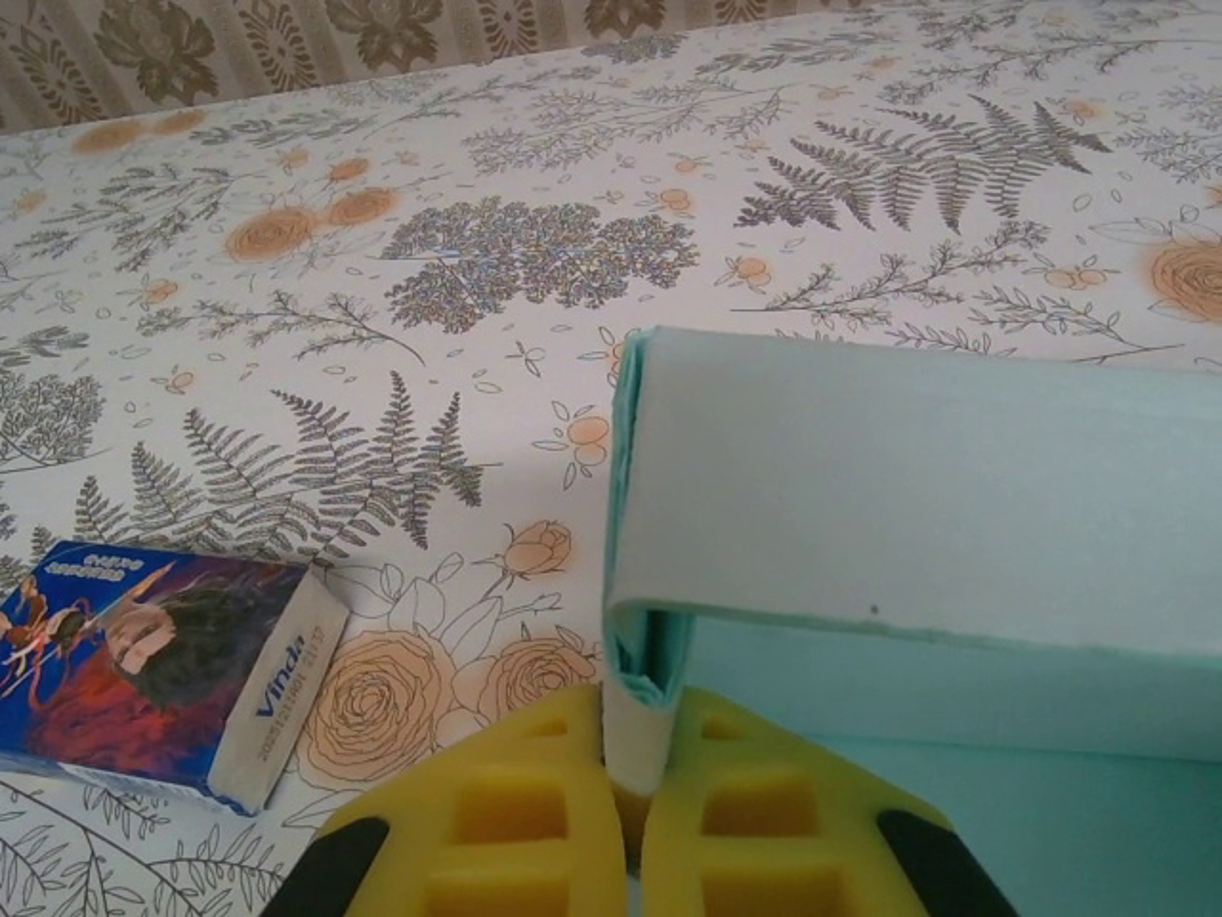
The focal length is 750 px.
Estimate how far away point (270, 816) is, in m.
0.167
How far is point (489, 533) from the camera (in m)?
0.211
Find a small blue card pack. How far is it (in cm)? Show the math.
Position in the image: (163, 673)
Edge pixels: (140, 791), (185, 552)
Size in pixels = sqrt((185 - 140)^2 + (791 - 552)^2) = 243 px
Actual size ≈ 5.5 cm
Distance = focal length * actual size / size in pixels = 750 * 5.5 / 243 = 17.0 cm
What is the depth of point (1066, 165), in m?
0.296
